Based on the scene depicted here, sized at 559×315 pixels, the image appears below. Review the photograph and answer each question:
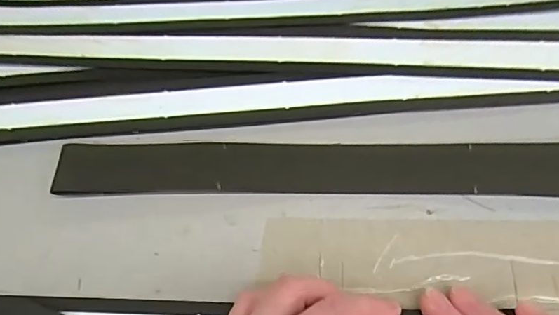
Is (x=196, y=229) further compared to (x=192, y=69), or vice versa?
(x=192, y=69)

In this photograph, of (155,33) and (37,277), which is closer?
(37,277)

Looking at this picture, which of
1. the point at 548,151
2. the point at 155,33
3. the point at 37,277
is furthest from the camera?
the point at 155,33

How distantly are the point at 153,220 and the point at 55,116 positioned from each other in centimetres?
10.3

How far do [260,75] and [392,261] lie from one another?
15.2 centimetres

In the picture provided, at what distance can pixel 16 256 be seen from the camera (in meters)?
0.266

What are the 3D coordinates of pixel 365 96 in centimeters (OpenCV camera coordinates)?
(5.8, -4.0, 31.9)

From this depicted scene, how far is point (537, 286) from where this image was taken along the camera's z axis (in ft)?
0.860

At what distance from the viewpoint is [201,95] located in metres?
0.320

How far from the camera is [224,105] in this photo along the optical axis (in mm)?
317

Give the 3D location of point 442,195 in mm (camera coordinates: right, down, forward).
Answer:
(102, 24, 287)

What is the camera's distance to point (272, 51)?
332 millimetres

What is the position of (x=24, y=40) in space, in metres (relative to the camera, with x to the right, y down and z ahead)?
(-0.175, -0.079, 0.337)

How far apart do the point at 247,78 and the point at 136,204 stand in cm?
11.3

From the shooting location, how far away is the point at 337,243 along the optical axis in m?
0.271

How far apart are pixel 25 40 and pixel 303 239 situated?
23.7 cm

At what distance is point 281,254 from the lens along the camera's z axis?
26.9 cm

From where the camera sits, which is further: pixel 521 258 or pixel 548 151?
pixel 548 151

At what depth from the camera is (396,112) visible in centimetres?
31.6

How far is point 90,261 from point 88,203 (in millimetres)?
35

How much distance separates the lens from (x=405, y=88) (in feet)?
1.048

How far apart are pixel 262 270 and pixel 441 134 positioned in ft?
0.485

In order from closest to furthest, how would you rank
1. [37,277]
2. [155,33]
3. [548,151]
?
1. [37,277]
2. [548,151]
3. [155,33]
